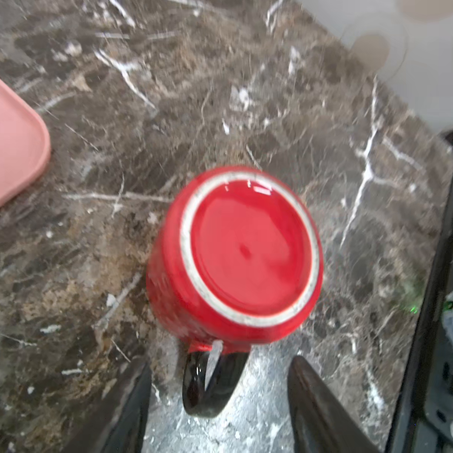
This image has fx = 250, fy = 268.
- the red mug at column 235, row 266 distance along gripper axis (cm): 3
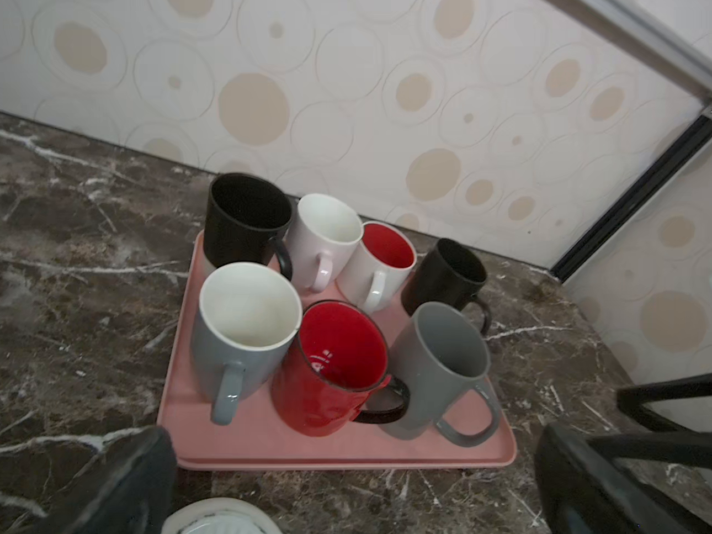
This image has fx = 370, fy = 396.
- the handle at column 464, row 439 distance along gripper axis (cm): 17
